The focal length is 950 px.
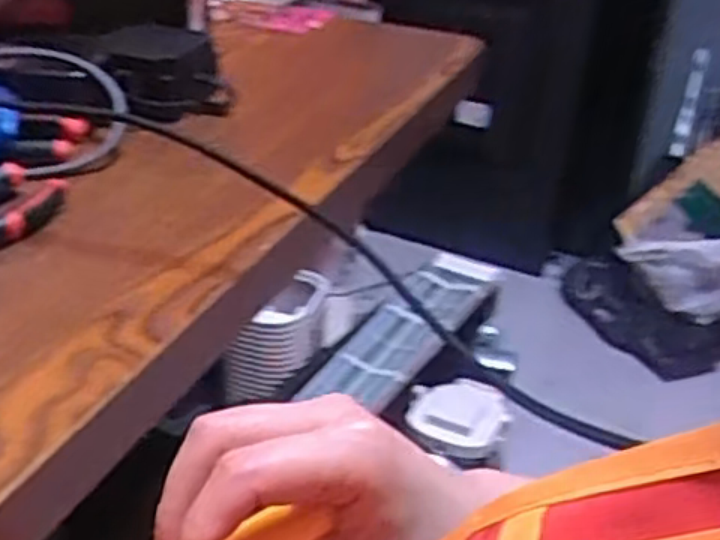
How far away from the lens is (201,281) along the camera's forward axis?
520 millimetres

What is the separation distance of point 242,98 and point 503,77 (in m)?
0.950

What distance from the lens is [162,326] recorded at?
0.481 m

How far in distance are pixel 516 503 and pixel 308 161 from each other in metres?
0.463

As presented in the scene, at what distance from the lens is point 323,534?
0.965 feet

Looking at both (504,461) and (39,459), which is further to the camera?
(504,461)

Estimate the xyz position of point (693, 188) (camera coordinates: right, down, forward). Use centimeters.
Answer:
(52.1, -12.8, 150.7)

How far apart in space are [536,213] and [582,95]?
262 millimetres

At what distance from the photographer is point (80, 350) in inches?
18.32

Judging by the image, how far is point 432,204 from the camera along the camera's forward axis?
66.87 inches

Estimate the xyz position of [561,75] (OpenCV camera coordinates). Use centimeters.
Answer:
(35.4, -34.1, 168.2)

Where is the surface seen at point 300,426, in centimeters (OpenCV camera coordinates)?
(-1.8, 4.8, 29.1)

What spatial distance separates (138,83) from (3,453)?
335 millimetres

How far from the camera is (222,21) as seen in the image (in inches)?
33.31

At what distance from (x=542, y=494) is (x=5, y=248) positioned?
39.6cm

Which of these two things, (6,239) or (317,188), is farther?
(317,188)

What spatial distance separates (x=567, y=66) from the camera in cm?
168.1

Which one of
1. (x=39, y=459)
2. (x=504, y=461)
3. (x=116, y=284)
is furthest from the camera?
(x=504, y=461)

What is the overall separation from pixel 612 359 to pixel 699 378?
0.491 feet

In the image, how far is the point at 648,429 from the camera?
150.0cm

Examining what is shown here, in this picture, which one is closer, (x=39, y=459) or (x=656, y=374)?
(x=39, y=459)

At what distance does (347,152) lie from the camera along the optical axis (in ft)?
2.126

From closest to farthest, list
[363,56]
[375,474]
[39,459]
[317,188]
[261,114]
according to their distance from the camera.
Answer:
[375,474] < [39,459] < [317,188] < [261,114] < [363,56]
